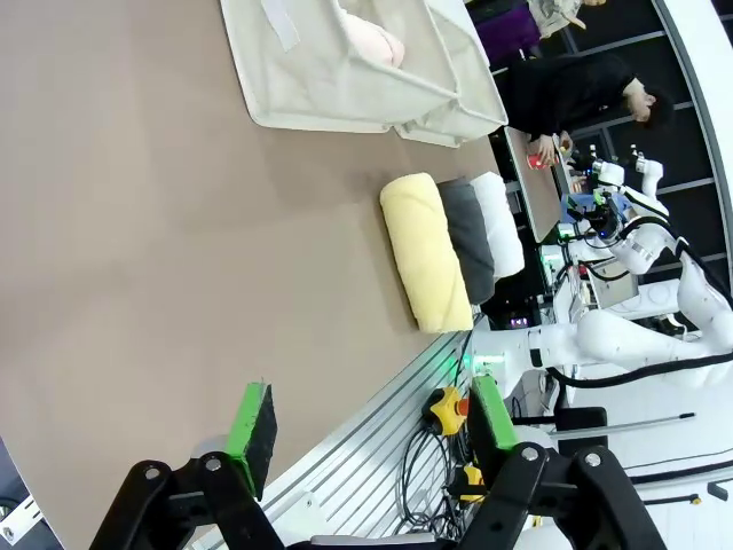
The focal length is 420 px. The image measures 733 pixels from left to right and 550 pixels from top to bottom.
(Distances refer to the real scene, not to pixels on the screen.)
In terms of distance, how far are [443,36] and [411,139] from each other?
249mm

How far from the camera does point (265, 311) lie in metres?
0.36

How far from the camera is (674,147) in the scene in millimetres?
3100

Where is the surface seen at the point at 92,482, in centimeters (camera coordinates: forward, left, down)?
(20.7, 18.0, 13.2)

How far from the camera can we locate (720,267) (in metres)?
3.03

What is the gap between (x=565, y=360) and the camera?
3.079 feet

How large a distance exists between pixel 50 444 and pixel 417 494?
71.1cm

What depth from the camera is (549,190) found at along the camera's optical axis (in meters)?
2.30

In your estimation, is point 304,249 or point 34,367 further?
point 304,249

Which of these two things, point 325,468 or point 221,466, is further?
point 325,468

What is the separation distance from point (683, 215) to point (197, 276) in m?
4.38

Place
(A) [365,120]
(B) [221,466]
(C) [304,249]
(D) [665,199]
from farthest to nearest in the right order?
(D) [665,199] → (A) [365,120] → (C) [304,249] → (B) [221,466]

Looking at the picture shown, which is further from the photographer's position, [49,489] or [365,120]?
[365,120]

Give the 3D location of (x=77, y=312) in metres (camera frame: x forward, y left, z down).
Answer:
(0.228, 0.191, 0.020)

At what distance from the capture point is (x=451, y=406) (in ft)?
2.67

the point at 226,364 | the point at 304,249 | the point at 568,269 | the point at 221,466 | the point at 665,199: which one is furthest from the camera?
the point at 665,199

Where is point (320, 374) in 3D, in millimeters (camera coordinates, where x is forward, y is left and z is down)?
(406, 46, 93)

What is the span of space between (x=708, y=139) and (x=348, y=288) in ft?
14.04

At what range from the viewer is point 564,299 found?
2.17m

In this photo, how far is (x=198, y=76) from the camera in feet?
1.11

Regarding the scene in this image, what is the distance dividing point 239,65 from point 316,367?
32.0 cm

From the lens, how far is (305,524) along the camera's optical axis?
20.12 inches

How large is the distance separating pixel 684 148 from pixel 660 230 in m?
3.31
